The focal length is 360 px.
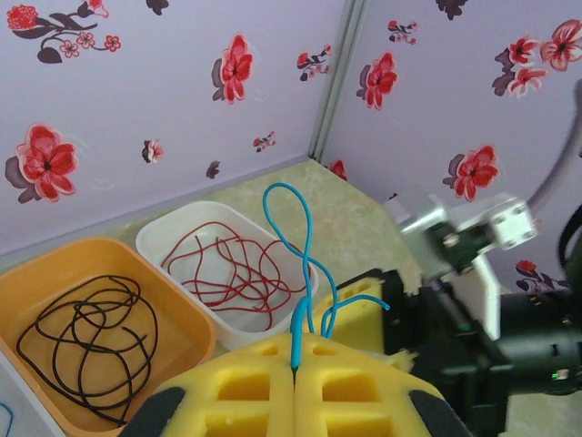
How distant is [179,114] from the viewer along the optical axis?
1.972 feet

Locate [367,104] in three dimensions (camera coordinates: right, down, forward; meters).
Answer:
(0.173, -0.257, 0.804)

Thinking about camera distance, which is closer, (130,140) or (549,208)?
(130,140)

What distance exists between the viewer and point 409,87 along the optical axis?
72.8cm

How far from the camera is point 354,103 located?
827mm

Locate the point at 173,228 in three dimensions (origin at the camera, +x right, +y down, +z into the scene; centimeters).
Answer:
(-18.1, 1.7, 54.9)

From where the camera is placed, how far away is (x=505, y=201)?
0.536 ft

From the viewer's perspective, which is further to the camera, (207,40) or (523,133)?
(523,133)

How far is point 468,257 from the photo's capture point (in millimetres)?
175

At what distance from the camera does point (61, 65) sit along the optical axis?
17.40 inches

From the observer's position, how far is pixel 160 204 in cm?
66.8

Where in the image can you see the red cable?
(227,269)

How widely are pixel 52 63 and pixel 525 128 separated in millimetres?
722

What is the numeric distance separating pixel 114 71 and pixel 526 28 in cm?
63.6

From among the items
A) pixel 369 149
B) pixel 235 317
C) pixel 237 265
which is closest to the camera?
pixel 235 317

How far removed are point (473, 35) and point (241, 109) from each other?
17.19 inches

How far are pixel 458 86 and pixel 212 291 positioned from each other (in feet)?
1.88

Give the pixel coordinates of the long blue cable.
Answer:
[295, 341]

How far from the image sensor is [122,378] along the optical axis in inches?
15.69
